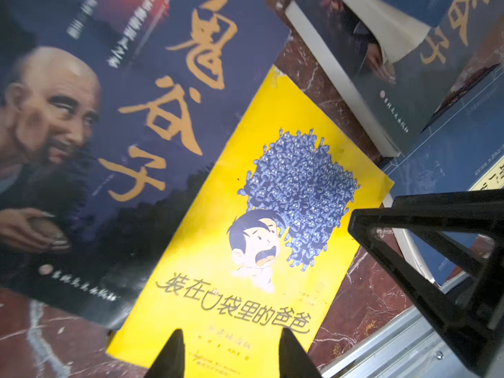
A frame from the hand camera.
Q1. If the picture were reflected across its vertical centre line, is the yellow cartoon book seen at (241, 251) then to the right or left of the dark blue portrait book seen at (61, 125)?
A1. Left.

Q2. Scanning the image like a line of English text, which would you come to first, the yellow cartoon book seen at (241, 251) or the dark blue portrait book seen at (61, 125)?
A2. The dark blue portrait book.

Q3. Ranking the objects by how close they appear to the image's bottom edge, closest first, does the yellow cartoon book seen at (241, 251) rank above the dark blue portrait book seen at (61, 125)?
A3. Yes.

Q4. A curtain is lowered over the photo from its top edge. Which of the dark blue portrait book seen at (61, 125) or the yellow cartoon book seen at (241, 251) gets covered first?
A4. The dark blue portrait book.

